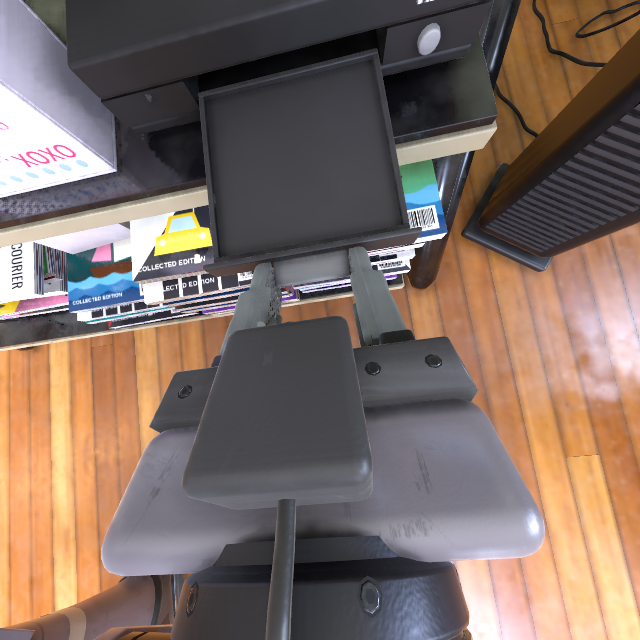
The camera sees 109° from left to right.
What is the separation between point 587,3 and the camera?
51.5 cm

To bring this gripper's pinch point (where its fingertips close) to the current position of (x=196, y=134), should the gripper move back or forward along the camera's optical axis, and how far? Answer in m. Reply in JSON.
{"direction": "forward", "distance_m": 0.040}

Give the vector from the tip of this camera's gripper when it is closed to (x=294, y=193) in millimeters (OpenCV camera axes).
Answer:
(-13, -56, 3)

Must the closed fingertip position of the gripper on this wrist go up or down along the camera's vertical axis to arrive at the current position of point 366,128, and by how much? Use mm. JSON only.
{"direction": "up", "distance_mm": 100}

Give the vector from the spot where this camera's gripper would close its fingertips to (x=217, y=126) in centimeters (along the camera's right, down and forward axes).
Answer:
(-7.1, -11.2, 1.4)

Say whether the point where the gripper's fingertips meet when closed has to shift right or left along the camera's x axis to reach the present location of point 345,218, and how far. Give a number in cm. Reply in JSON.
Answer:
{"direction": "right", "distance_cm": 2.2}

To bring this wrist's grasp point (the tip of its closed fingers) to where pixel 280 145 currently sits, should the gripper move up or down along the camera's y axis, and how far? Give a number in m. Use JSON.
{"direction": "up", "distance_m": 0.092}

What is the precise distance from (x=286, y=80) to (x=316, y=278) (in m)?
0.150

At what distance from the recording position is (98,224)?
0.224 m

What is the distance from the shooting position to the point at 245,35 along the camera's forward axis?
5.56 inches

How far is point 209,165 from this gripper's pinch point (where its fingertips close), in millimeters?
108

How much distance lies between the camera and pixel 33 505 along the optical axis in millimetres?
553

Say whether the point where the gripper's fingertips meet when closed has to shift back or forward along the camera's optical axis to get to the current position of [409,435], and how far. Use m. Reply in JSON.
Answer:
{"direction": "back", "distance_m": 0.101}

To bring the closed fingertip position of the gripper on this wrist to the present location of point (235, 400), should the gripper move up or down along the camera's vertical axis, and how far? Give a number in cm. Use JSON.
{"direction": "down", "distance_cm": 4.8}

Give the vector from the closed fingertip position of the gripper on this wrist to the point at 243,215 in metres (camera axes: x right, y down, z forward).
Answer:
(-0.049, -0.042, 0.006)

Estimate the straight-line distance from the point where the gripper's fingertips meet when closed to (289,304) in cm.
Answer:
28.1

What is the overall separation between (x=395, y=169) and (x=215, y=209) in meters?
0.125

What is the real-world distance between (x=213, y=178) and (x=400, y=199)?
0.133m

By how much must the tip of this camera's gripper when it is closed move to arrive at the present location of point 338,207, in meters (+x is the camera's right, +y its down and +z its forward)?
(0.017, -0.044, -0.001)

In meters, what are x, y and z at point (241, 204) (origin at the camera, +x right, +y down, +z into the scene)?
(-0.056, -0.082, 0.162)
